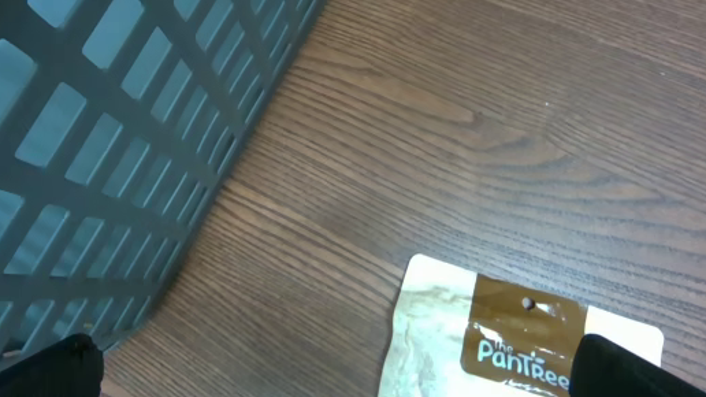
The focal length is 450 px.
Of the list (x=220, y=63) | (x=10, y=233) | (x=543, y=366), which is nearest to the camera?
(x=10, y=233)

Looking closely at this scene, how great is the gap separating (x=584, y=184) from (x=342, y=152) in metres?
0.16

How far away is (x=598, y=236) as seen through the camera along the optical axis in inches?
11.64

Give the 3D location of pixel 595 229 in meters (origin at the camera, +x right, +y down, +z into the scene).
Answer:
(0.158, 0.020, 0.297)

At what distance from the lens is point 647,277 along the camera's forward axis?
0.29 m

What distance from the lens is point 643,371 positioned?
0.251 feet

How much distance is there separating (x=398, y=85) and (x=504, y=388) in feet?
0.69

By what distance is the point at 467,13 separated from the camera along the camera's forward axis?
0.34 meters

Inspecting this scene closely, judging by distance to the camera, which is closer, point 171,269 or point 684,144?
point 171,269

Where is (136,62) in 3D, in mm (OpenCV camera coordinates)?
(-78, -49, 155)

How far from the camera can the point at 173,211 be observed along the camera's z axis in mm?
241

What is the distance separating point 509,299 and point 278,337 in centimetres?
15.1

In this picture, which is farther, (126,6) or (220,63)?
(220,63)

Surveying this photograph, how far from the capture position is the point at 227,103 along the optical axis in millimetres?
238

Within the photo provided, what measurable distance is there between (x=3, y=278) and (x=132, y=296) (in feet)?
0.35

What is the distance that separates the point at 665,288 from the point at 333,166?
0.23 metres

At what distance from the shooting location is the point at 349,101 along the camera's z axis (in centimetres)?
32.7

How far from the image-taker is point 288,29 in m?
0.27

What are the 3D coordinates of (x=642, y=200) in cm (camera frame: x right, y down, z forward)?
(18.9, 0.1, 29.9)

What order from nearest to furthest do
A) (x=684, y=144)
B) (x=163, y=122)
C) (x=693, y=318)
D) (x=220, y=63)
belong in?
(x=163, y=122) → (x=220, y=63) → (x=693, y=318) → (x=684, y=144)

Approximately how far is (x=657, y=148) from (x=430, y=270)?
6.84 inches

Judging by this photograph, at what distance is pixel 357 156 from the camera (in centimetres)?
31.7
